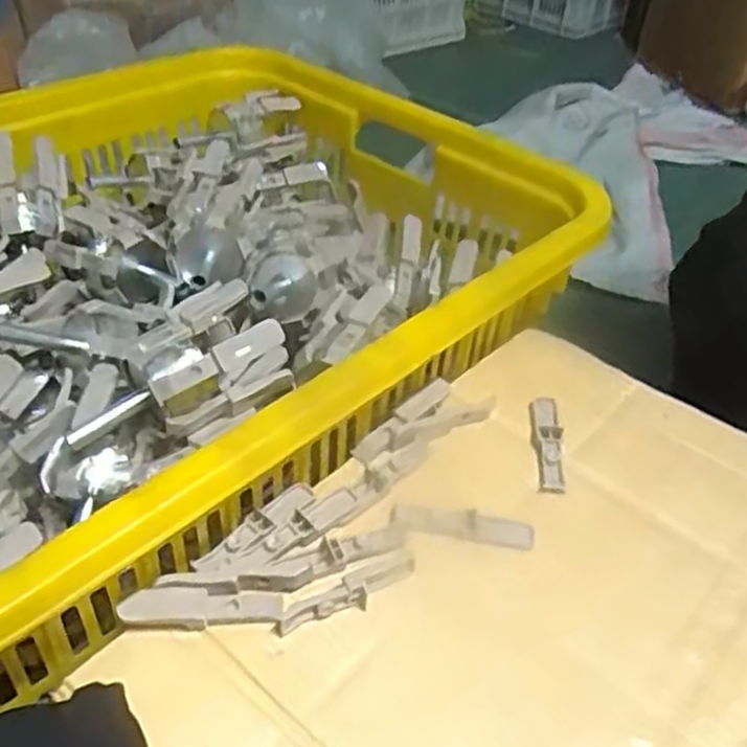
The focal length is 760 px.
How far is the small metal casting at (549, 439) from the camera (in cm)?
60.4
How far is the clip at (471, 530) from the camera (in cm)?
54.0
